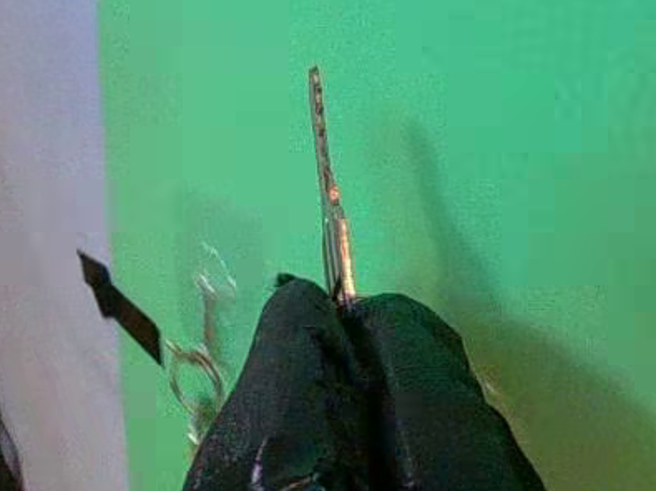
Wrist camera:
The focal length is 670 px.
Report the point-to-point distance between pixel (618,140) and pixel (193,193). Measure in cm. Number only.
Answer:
14.0
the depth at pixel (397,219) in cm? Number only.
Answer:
13.5
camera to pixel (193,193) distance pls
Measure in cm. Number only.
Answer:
20.8
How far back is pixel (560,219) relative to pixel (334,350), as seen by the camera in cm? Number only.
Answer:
2.7
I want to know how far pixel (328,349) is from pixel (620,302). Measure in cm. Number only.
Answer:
4.8
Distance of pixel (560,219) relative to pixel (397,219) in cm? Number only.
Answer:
3.7
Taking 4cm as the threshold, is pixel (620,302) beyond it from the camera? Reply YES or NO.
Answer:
YES
